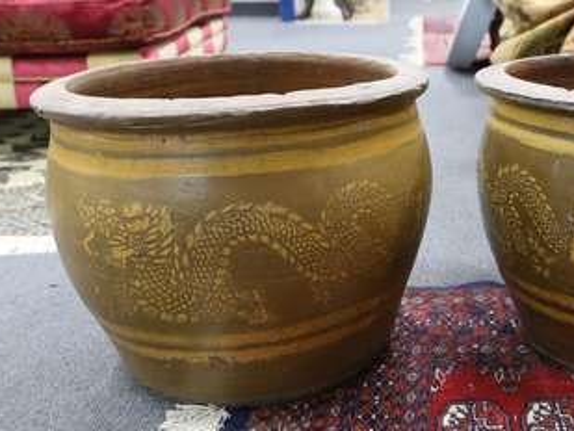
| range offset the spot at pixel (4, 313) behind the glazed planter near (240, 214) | 0.5 metres |
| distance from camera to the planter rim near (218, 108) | 1.3 metres |
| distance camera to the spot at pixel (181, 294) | 1.4 metres |
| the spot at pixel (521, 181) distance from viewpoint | 1.5 metres |
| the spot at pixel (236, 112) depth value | 1.3 metres |
